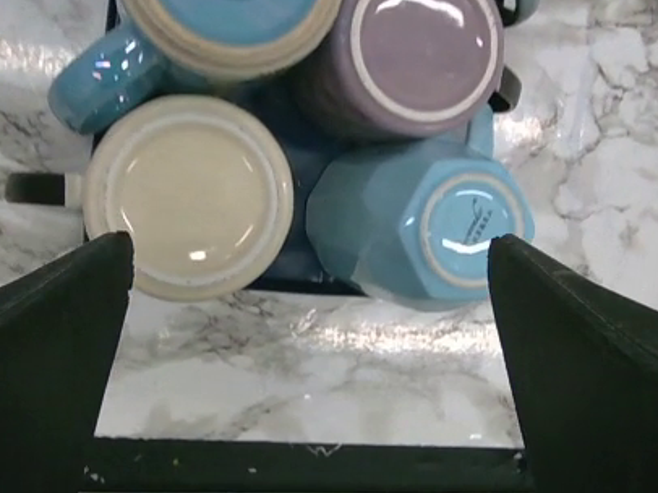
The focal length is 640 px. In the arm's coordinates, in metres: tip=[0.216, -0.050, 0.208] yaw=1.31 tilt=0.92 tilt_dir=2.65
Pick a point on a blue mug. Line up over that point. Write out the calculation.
Blue mug: at (404, 218)
Going straight down, the gripper lands at: (239, 216)
Error right in the picture ≈ 0.062 m
Error up in the picture ≈ 0.000 m
Picture right, in the arm's axes = (cos(yaw), sin(yaw)) = (cos(1.31), sin(1.31)) = (0.258, 0.966)
Picture up, in the arm's axes = (-sin(yaw), cos(yaw)) = (-0.966, 0.258)
Move = error right × picture right + error up × picture up = 0.062 × (0.258, 0.966) + 0.000 × (-0.966, 0.258) = (0.016, 0.060) m
Target = tip + move = (0.216, -0.050) + (0.016, 0.060) = (0.232, 0.010) m
Distance to move = √(0.016² + 0.060²) = 0.062 m
Lined up before moving (within 0.02 m)? 0.062 ≥ 0.02, so no
